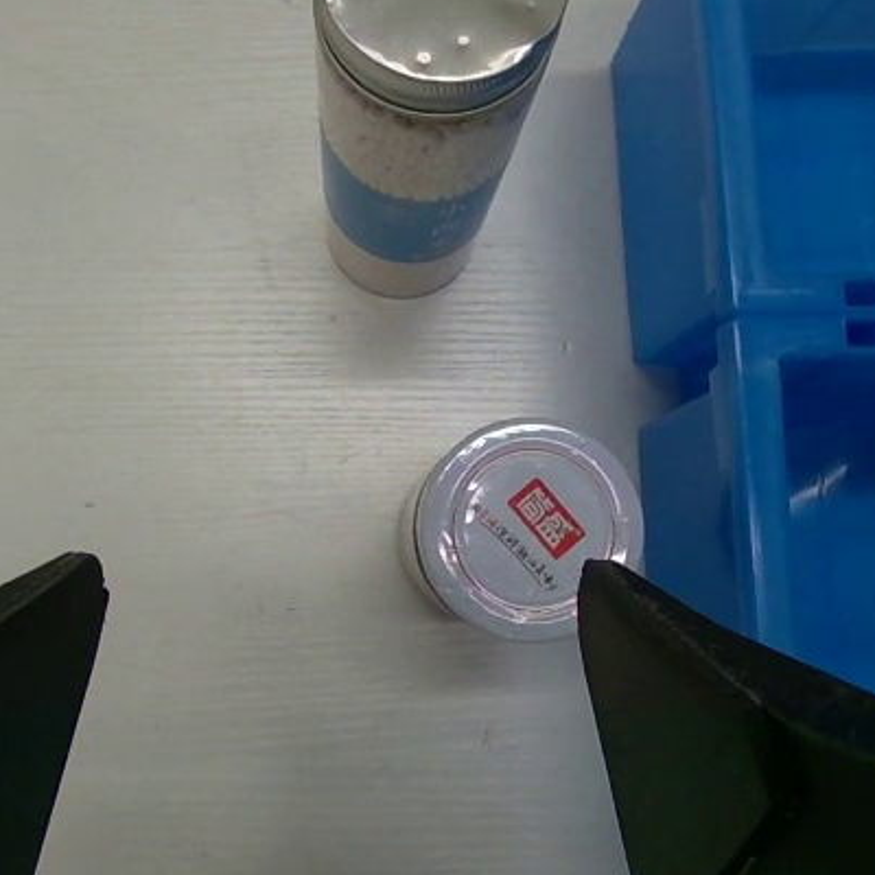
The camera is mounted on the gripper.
Looking through the camera, the white-blue grey-capped bottle located at x=438, y=36 is about 18.8 centimeters away.
Ignoring sideways offset, the short white-lidded bottle located at x=526, y=504 is ahead of the fingertips along the approach axis by 6.1 centimeters.
